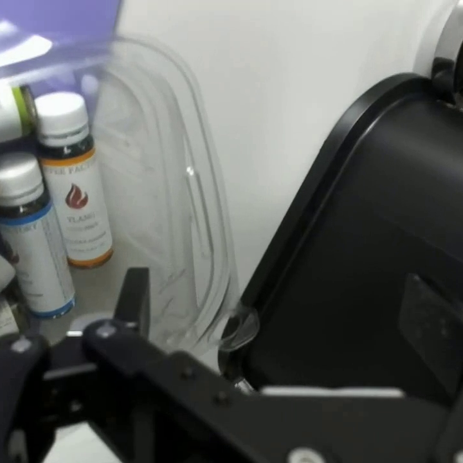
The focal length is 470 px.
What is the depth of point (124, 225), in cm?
25.2
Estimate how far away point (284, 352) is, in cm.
34.0
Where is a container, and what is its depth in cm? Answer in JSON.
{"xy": [129, 76], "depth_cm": 21.3}
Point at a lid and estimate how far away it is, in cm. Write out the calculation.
Pixel: (61, 105)
Edge pixels: (59, 92), (65, 145)
Apparent span = sqrt((65 - 59)^2 + (145 - 92)^2) = 53 px
True span ≈ 2.0 cm
Depth = focal length * true span / apparent span = 470 * 2.0 / 53 = 17.7 cm
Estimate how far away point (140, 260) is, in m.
0.27
